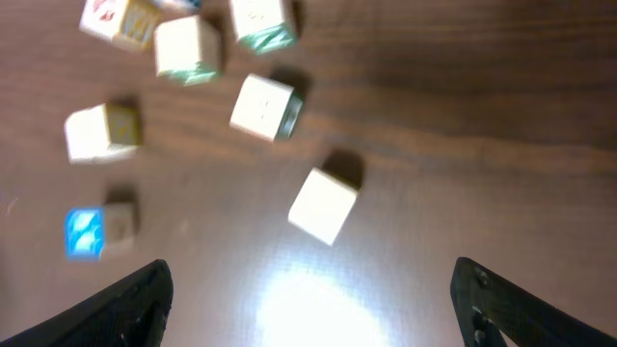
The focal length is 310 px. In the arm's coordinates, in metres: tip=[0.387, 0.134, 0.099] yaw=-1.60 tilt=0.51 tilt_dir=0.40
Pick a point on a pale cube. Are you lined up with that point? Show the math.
Pale cube: at (323, 204)
Going straight down, the gripper lands at: (338, 239)
Error right in the picture ≈ -0.009 m
Error up in the picture ≈ 0.019 m
Picture right, in the arm's axes = (cos(yaw), sin(yaw)) = (cos(-1.60), sin(-1.60)) = (-0.029, -1.000)
Picture up, in the arm's axes = (-sin(yaw), cos(yaw)) = (1.000, -0.029)
Move = error right × picture right + error up × picture up = -0.009 × (-0.029, -1.000) + 0.019 × (1.000, -0.029) = (0.019, 0.008) m
Goal = tip + move = (0.387, 0.134) + (0.019, 0.008) = (0.406, 0.142) m
Distance to move = √(0.019² + 0.008²) = 0.021 m
Lined up (within 0.02 m)? 0.021 ≥ 0.02, so no
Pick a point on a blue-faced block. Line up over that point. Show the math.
Blue-faced block: at (86, 232)
Going straight down, the gripper lands at: (338, 239)
Error right in the picture ≈ -0.175 m
Error up in the picture ≈ -0.005 m, ignoring height (the point only appears above the landing spot because of the viewpoint)
Picture right, in the arm's axes = (cos(yaw), sin(yaw)) = (cos(-1.60), sin(-1.60)) = (-0.029, -1.000)
Picture up, in the arm's axes = (-sin(yaw), cos(yaw)) = (1.000, -0.029)
Move = error right × picture right + error up × picture up = -0.175 × (-0.029, -1.000) + (-0.005) × (1.000, -0.029) = (0.000, 0.175) m
Goal = tip + move = (0.387, 0.134) + (0.000, 0.175) = (0.387, 0.309) m
Distance to move = √(0.000² + 0.175²) = 0.175 m
Already lined up (within 0.02 m)? 0.175 ≥ 0.02, so no
